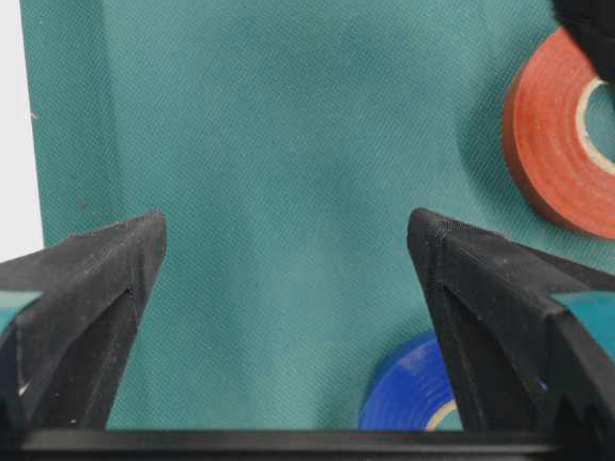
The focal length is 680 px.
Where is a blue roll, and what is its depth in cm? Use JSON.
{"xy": [412, 394], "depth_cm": 21.0}
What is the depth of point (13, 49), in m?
0.205
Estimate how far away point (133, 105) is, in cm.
24.2
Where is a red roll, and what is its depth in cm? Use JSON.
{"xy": [562, 172], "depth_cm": 21.0}
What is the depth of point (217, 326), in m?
0.234
